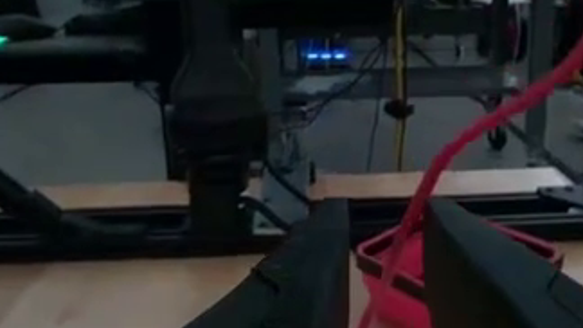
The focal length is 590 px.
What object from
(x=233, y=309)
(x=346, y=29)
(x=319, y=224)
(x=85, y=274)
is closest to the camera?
(x=233, y=309)

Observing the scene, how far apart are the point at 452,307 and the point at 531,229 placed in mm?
495

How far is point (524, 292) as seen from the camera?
0.07m

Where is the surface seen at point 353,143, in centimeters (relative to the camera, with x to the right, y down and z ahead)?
(31.1, -10.5, 287.9)

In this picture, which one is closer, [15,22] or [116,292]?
[116,292]

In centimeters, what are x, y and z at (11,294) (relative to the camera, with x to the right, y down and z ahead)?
(-23.0, 10.7, 50.5)

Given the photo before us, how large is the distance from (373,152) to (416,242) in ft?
7.49

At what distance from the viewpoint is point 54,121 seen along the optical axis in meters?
3.65

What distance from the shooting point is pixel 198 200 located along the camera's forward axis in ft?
1.76

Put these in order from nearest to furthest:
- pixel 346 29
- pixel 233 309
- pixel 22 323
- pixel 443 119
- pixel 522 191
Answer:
pixel 233 309, pixel 22 323, pixel 522 191, pixel 346 29, pixel 443 119

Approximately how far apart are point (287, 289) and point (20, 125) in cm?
388.3

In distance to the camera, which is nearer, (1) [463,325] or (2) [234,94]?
(1) [463,325]

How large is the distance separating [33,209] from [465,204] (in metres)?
0.41

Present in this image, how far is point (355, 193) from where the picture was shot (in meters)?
0.64

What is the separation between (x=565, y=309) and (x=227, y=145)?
45.3cm

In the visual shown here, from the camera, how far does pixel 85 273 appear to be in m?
0.53

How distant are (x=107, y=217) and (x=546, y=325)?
1.857 feet

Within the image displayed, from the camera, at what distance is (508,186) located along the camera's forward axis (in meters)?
0.63

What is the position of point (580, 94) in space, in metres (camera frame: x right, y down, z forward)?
(1.885, -0.449, 3.667)

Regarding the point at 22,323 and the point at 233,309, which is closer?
the point at 233,309

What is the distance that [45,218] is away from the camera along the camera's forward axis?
544 mm

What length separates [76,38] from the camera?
972mm

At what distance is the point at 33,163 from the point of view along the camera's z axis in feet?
9.76
